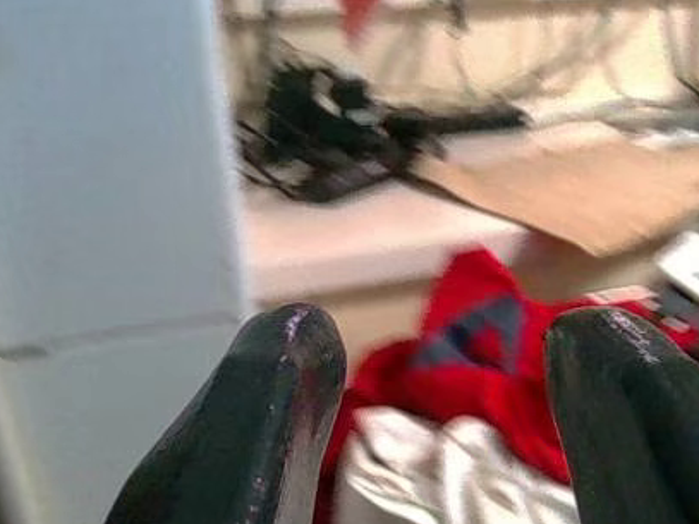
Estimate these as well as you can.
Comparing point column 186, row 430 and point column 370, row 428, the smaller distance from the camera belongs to point column 186, row 430.
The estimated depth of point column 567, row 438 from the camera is 3.7 inches.
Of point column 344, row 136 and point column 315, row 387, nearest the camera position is point column 315, row 387.
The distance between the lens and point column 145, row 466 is 2.7 inches.
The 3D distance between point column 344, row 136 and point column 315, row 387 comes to 32.2 inches.
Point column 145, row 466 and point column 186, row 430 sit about 0.2 inches from each other.
